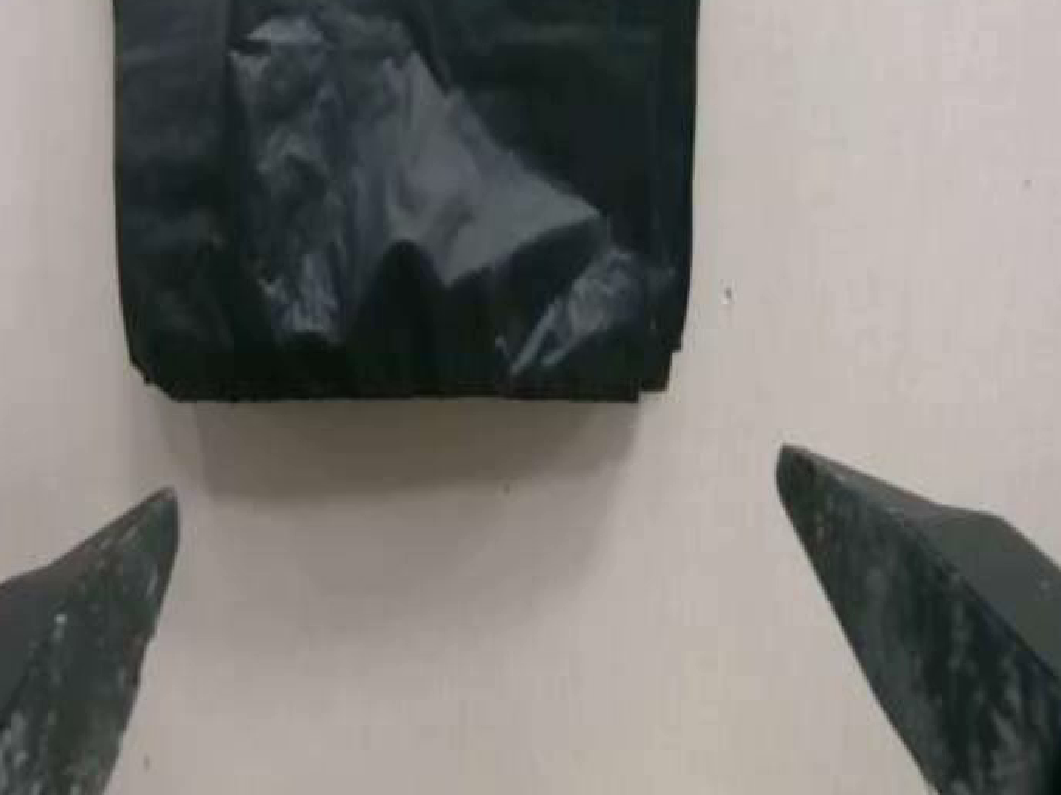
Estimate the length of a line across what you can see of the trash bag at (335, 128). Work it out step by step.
Actual size ≈ 30.3 cm
Opposite edges: (117, 128), (692, 128)
Size in pixels = 692 − 117 = 575 px
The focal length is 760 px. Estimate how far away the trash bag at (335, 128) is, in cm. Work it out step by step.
Depth = focal length × actual size / size in pixels = 760 × 30.3 / 575 = 40.0 cm
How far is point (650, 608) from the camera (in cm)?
49.1
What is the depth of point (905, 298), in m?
0.420
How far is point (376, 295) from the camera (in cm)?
38.7
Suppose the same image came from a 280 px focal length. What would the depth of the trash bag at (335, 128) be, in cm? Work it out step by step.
Depth = focal length × actual size / size in pixels = 280 × 30.3 / 575 = 14.8 cm
